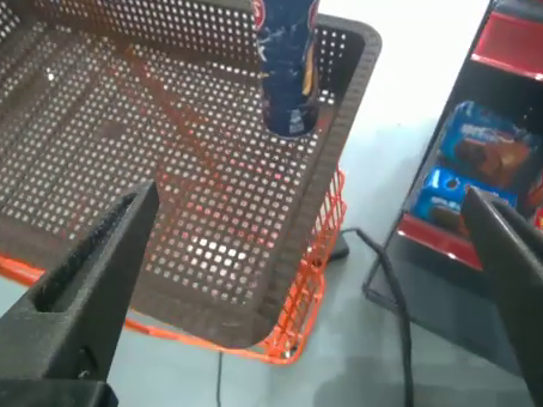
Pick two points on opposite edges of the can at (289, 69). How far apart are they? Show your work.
Real size: about 4.8 cm
Endpoints: (262, 69), (315, 69)
Apparent size = 315 - 262 = 53 px
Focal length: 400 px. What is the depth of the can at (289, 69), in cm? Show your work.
Distance = focal length * real size / apparent size = 400 * 4.8 / 53 = 36.2 cm
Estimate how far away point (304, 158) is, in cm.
43.5
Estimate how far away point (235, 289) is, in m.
0.38
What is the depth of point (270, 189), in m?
0.42
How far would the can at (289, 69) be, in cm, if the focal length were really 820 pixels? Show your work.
Distance = focal length * real size / apparent size = 820 * 4.8 / 53 = 74.3 cm
